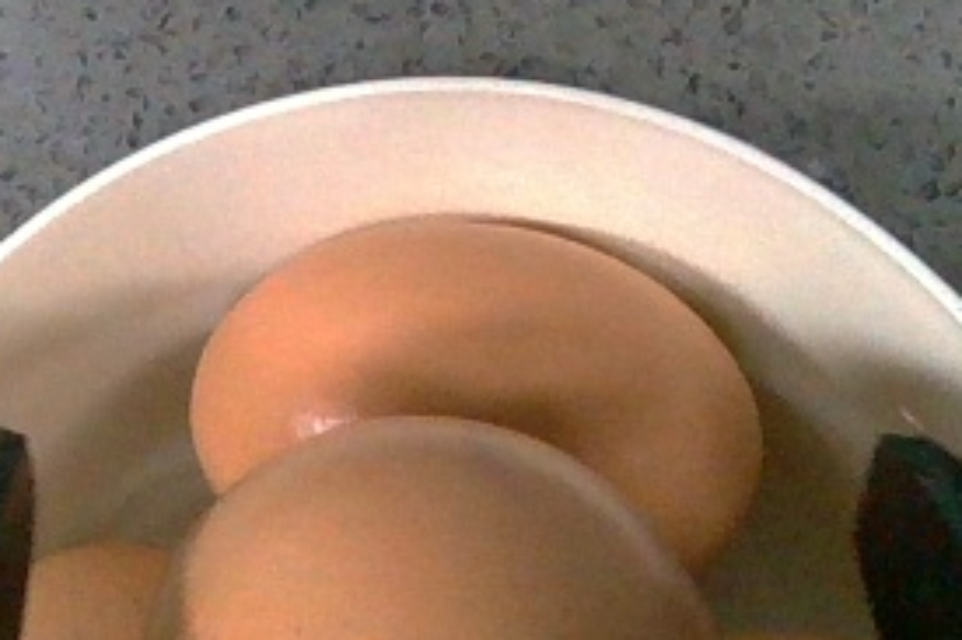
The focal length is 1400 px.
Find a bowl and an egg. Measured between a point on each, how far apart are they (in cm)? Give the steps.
Bowl: pixel (68, 337), depth ≈ 13.9 cm
Egg: pixel (515, 326), depth ≈ 12.9 cm
Gap in the image plane ≈ 4.3 cm
Depth gap = 13.9 - 12.9 = 1.0 cm
Distance = sqrt(gap in the image plane^2 + depth gap^2) = sqrt(4.3^2 + 1.0^2) = 4.4 cm
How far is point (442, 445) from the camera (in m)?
0.093
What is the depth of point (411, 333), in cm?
13.0
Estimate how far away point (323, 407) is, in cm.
12.8
